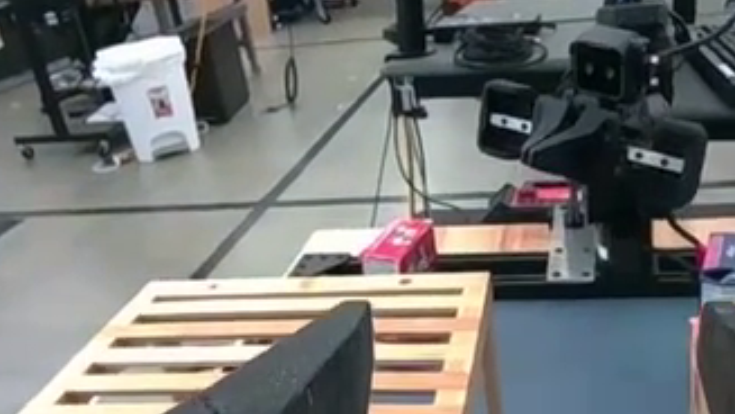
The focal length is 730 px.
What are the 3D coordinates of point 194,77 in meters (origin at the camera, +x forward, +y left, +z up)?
(4.431, 0.987, 0.756)

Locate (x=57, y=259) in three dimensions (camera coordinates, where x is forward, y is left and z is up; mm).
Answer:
(3119, 1226, -212)

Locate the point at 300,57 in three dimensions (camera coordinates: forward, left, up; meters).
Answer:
(5.648, 0.486, 1.134)

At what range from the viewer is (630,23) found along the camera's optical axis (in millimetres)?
579

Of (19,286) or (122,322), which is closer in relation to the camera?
(122,322)

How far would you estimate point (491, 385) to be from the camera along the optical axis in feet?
1.709

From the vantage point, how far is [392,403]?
1.323 feet

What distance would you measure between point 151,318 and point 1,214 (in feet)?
11.665

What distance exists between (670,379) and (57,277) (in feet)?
9.070

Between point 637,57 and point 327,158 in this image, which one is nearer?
point 637,57

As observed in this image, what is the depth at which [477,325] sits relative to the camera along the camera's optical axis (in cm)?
43.9

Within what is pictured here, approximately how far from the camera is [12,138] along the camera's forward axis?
15.957 ft

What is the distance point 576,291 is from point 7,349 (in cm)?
230.1

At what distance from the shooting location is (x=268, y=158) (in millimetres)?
3834

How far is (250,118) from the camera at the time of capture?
4543mm

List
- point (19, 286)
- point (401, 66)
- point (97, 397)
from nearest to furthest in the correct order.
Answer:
point (97, 397), point (401, 66), point (19, 286)

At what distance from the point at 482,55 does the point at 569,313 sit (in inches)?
22.31

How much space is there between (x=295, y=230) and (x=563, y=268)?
2.312 meters

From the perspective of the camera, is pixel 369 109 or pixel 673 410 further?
pixel 369 109

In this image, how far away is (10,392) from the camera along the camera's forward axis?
230.8cm

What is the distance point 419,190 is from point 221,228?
1827mm

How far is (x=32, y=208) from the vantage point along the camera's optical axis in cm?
370.6

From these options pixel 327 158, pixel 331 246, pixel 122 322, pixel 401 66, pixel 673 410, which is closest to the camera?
pixel 122 322
